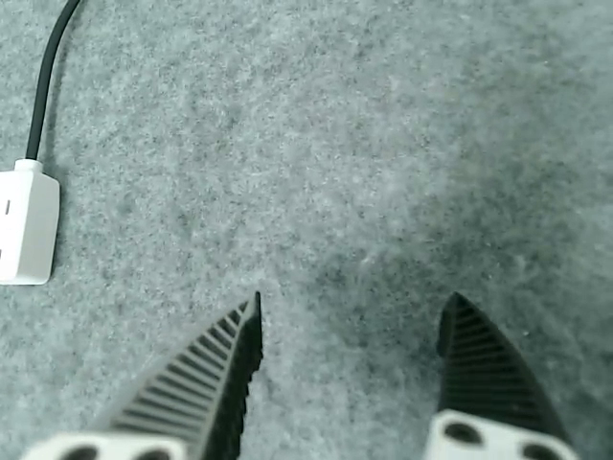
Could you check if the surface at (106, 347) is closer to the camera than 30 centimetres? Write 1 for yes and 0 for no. 1
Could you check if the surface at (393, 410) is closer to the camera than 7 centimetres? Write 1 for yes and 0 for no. 0
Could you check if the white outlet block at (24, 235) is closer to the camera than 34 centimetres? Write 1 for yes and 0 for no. 1
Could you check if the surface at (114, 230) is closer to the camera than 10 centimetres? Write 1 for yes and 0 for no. 0
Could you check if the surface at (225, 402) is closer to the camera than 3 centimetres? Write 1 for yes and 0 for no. 0
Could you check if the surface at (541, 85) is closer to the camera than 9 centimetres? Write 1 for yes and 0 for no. 0
